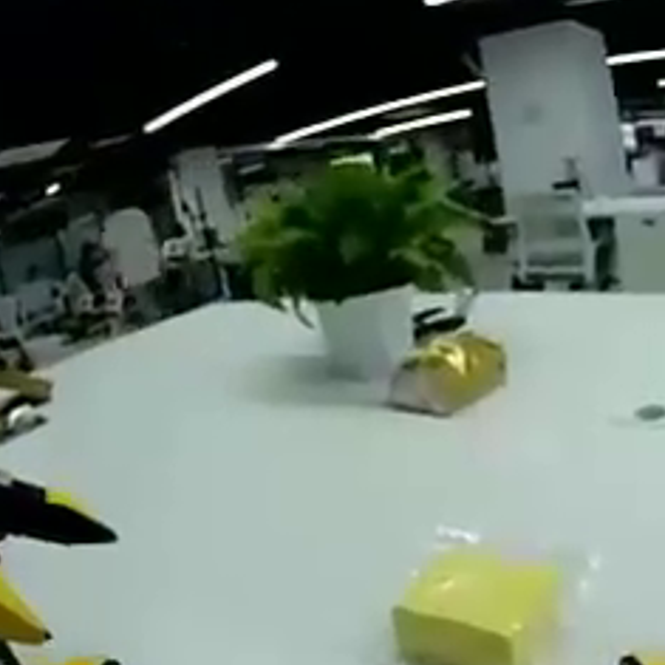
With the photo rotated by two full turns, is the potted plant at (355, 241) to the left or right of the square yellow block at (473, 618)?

Left.

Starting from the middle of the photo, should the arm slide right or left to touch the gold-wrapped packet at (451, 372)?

Right.

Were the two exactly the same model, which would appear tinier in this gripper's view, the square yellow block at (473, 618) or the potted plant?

The potted plant.

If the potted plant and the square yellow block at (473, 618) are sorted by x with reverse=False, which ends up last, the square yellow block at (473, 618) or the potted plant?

The square yellow block.

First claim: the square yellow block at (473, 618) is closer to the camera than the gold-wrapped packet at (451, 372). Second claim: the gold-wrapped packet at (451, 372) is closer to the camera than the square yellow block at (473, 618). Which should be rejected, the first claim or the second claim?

The second claim.

